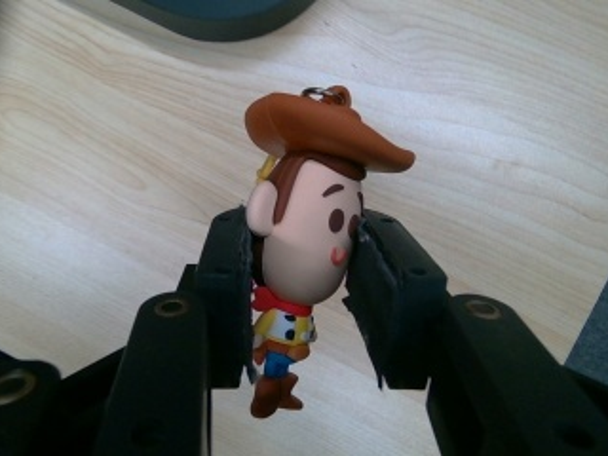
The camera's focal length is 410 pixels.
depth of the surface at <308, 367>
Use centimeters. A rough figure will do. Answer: About 26 centimeters.
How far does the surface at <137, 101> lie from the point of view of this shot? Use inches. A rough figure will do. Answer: About 10 inches.
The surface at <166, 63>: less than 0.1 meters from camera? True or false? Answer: False.
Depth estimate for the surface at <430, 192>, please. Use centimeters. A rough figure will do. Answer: About 26 centimeters.
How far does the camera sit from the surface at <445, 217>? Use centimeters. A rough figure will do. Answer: About 26 centimeters.
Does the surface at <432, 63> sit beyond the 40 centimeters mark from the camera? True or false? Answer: False.
